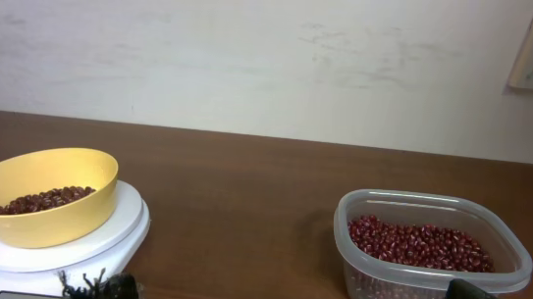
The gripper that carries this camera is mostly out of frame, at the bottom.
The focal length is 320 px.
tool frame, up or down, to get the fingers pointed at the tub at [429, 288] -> down
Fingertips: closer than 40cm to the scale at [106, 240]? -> Yes.
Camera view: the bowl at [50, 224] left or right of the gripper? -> left
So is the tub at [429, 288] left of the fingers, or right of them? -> right
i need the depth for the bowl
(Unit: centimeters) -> 25.9
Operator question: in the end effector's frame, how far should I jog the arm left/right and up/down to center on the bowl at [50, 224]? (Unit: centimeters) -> left 20.0, then down 7.3
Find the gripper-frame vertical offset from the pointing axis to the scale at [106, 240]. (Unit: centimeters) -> down 10.6
